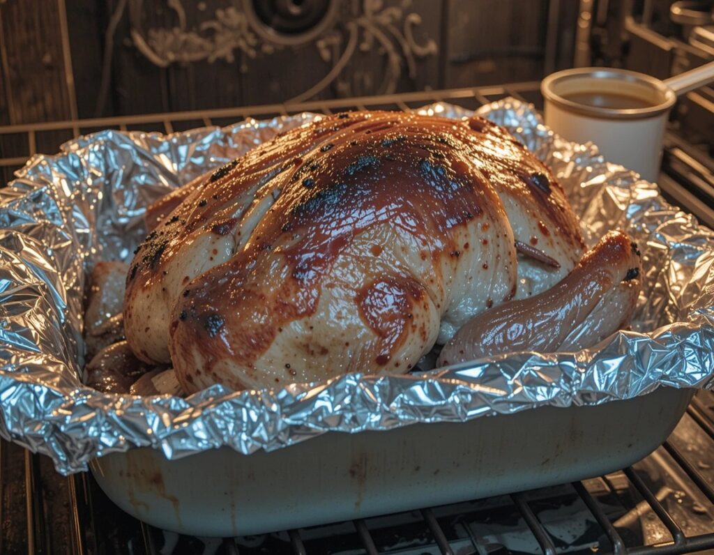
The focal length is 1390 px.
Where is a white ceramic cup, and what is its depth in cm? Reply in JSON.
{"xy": [612, 123], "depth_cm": 108.8}
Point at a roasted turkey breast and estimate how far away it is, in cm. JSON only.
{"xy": [346, 252], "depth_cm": 80.9}
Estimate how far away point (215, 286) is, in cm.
80.5
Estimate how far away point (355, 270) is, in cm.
80.5
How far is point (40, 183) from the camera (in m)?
1.000
